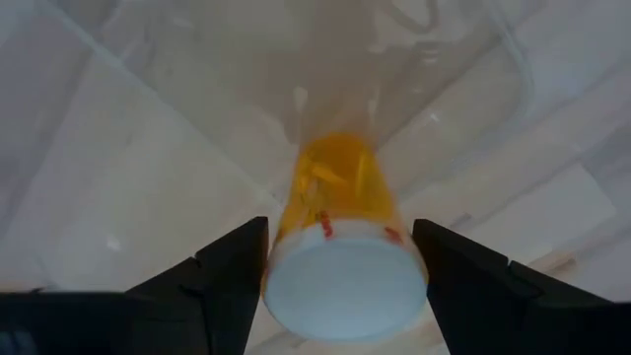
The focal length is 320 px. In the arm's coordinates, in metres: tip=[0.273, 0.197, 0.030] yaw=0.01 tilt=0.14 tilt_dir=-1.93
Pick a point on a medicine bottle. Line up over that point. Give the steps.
Medicine bottle: pixel (342, 248)
Spot straight below the gripper: (347, 236)
Gap right in the picture ≈ -0.003 m
Gap up in the picture ≈ 0.018 m (as if seen from straight overhead; perspective puts the point's pixel below the landing spot)
Picture right, in the arm's axes = (cos(yaw), sin(yaw)) = (cos(0.01), sin(0.01)) = (1.000, 0.010)
Picture up, in the arm's axes = (-sin(yaw), cos(yaw)) = (-0.010, 1.000)
Move = gap right * picture right + gap up * picture up = -0.003 * (1.000, 0.010) + 0.018 * (-0.010, 1.000) = (-0.003, 0.018) m
Goal = tip + move = (0.273, 0.197) + (-0.003, 0.018) = (0.270, 0.215) m
Length of the move = sqrt((-0.003)^2 + 0.018^2) = 0.018 m
Lined up before moving (within 0.02 m)? 0.018 < 0.02, so yes
